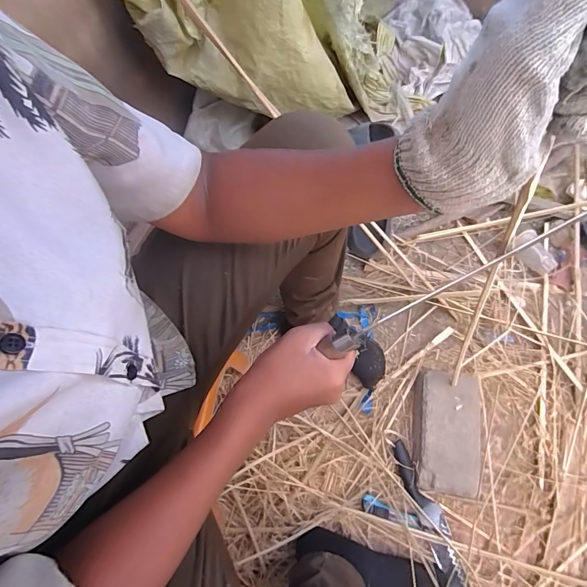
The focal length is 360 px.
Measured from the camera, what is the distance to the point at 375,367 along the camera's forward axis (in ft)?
2.298

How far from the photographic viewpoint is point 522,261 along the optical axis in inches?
32.76

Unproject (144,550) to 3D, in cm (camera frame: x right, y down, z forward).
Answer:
(-10.9, 18.8, 26.5)

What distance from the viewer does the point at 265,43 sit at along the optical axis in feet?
1.900

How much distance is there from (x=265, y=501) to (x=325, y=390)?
403mm

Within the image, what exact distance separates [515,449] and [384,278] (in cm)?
41.7

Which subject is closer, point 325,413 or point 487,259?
point 325,413

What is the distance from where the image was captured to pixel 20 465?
0.194 meters

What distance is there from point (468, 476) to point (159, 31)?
88.4 centimetres

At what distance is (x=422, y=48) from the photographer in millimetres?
861

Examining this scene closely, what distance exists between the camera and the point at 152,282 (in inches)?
15.80

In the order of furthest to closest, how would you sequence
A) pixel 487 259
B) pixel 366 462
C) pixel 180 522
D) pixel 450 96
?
1. pixel 487 259
2. pixel 366 462
3. pixel 180 522
4. pixel 450 96

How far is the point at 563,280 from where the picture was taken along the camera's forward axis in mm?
804

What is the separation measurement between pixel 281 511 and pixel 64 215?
0.594 m

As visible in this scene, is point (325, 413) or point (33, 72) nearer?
point (33, 72)

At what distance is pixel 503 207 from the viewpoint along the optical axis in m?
0.899

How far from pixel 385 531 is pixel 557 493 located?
1.015 ft

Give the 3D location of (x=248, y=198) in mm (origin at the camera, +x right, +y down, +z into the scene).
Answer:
(-39, -81, 310)

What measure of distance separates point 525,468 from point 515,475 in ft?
0.075

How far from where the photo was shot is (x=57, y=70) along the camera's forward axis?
0.241 m

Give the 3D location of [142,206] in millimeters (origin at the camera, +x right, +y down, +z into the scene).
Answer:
(-128, -73, 307)

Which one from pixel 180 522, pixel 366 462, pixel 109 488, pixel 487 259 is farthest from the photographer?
pixel 487 259

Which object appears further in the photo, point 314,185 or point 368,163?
point 314,185
